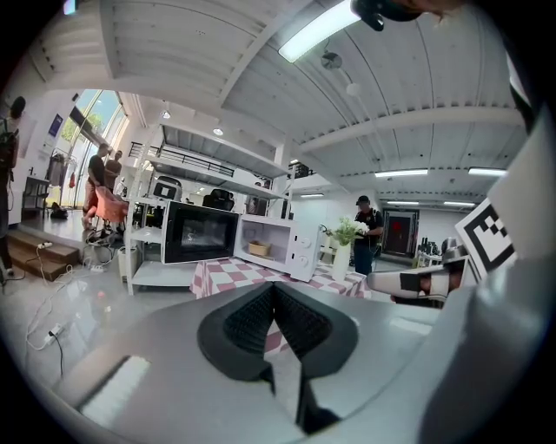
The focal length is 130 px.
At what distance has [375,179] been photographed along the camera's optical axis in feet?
11.400

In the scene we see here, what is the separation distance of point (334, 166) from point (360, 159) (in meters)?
0.818

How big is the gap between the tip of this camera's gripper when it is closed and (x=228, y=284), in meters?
0.384

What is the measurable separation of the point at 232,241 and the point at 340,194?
5098mm

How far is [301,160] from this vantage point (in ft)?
9.907

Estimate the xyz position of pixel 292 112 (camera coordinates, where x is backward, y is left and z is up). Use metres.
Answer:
(-1.904, -0.295, 1.896)

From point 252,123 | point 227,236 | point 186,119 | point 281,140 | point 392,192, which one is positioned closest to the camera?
point 227,236

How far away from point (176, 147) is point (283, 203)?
207.7cm

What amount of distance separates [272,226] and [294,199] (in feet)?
16.944

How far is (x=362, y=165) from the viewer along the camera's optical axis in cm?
303.5

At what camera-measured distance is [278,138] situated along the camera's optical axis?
8.105ft

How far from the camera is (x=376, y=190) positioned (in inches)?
170.71

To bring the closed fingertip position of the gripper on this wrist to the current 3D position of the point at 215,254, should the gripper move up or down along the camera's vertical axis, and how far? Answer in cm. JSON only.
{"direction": "down", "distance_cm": 11.3}

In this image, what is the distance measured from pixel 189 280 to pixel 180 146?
1.818m

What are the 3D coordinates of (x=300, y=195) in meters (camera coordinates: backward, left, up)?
(-5.663, -1.084, 1.091)

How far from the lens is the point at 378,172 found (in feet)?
7.938

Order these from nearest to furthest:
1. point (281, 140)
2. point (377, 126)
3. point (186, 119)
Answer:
1. point (377, 126)
2. point (281, 140)
3. point (186, 119)

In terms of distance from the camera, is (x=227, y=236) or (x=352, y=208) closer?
(x=227, y=236)

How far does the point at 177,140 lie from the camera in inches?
51.53

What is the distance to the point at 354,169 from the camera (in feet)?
11.077

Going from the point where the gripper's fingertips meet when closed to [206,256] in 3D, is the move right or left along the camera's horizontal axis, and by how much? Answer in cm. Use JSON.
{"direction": "left", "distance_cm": 32.2}

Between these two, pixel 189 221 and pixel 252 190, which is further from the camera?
pixel 252 190

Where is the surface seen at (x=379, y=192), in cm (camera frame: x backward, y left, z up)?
(-441.1, -416.4, 113.4)

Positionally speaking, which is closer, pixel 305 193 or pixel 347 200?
pixel 347 200

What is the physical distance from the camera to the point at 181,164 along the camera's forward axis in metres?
1.123

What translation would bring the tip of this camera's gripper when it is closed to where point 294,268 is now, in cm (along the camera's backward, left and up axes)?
(-41.0, -7.2, -14.7)

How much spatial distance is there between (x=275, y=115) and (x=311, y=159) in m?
1.496
